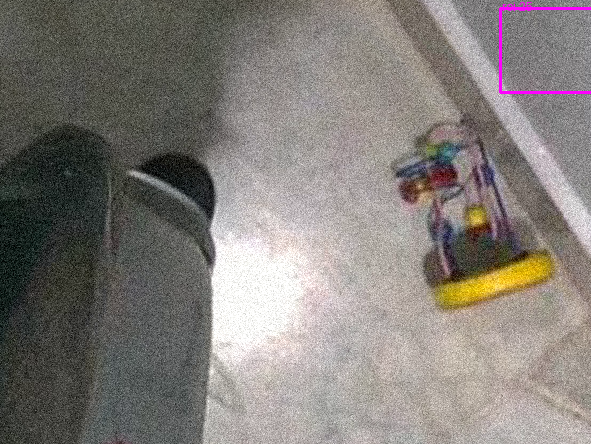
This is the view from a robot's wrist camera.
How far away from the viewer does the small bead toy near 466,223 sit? 63.8 cm
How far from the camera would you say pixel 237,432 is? 66.7 cm
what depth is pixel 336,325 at 65.3 cm
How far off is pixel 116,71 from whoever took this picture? 62.5 cm
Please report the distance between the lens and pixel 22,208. 7.5 cm
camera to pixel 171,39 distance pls 62.5 cm
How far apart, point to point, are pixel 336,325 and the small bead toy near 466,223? 12.2 cm
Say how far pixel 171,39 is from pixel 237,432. 29.6 cm
